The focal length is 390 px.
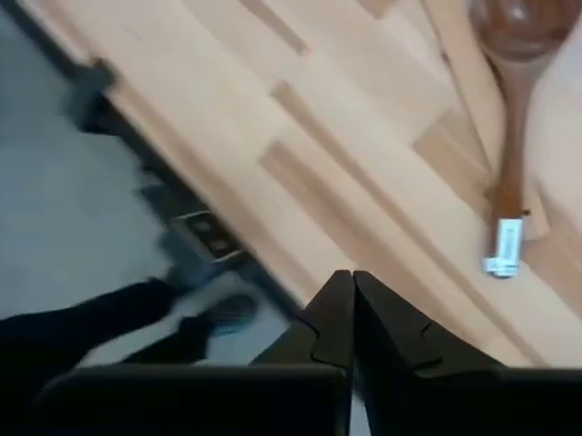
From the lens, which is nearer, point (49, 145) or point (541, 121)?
point (541, 121)

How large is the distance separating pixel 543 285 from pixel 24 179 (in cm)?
148.3

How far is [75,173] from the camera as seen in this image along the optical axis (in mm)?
1228

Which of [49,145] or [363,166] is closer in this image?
[363,166]

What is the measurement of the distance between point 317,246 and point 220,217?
0.08m

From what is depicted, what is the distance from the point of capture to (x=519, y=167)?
0.24 metres

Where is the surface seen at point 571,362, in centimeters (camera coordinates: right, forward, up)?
(19.0, 25.2, -9.8)

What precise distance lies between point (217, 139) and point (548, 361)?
28.9cm

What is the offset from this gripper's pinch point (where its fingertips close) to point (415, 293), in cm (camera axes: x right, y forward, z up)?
(7.3, 17.3, -3.6)

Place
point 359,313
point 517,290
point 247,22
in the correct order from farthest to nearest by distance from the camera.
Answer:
1. point 247,22
2. point 517,290
3. point 359,313

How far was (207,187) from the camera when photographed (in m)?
0.32

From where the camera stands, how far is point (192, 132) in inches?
12.67

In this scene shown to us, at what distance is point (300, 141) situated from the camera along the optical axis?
0.29m

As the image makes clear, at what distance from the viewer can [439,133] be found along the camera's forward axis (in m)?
0.26

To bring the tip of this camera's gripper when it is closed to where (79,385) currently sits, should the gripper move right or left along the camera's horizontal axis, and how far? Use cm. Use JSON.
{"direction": "left", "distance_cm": 3.6}

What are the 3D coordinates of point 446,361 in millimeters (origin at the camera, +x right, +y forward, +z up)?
(23, 57, -21)

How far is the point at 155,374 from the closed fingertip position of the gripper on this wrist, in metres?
0.08

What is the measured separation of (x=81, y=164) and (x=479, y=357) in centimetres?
133.3

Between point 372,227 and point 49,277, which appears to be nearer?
point 372,227

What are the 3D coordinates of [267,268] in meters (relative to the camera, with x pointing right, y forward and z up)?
(-0.018, 0.317, -0.040)

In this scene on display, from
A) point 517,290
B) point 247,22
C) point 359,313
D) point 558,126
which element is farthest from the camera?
point 247,22

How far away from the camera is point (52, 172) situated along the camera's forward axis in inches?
49.61

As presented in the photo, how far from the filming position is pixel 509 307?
0.26 m

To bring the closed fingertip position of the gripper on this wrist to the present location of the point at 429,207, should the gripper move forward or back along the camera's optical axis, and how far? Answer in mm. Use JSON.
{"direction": "forward", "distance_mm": 161}

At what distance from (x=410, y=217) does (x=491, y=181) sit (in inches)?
2.30

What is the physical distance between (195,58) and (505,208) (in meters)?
0.25

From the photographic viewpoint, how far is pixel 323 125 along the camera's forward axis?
286mm
